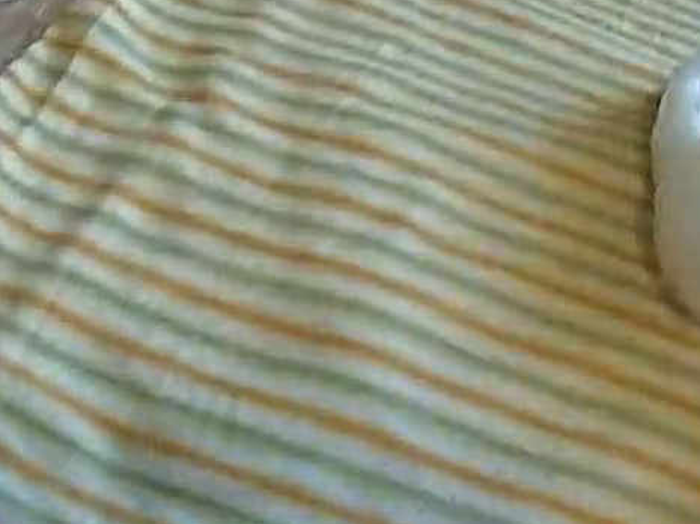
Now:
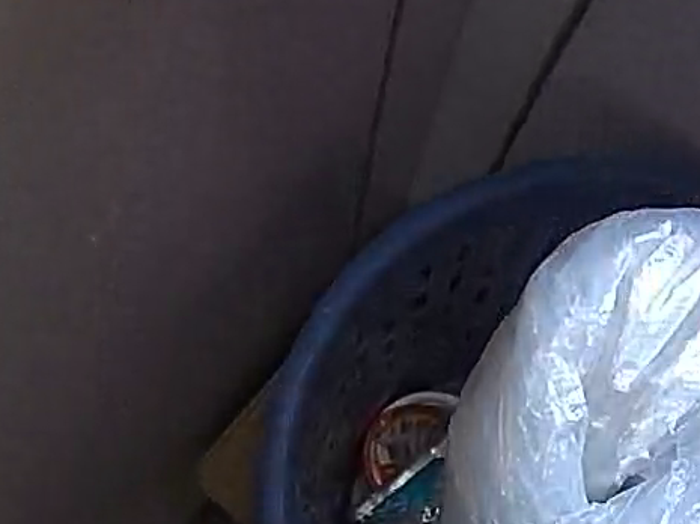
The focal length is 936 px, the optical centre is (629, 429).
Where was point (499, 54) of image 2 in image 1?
out of view
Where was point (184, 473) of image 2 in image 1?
out of view
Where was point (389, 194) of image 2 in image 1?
out of view
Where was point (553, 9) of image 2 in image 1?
out of view
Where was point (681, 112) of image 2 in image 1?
out of view
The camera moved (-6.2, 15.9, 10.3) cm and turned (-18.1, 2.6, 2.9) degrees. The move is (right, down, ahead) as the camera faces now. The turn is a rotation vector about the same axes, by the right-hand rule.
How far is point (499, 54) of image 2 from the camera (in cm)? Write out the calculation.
Match in image 1: out of view, so can't triangulate
Depth by eye ≈ 36.3 cm
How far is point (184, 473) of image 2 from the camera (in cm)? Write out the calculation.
Match in image 1: out of view, so can't triangulate
Depth by eye ≈ 50.8 cm
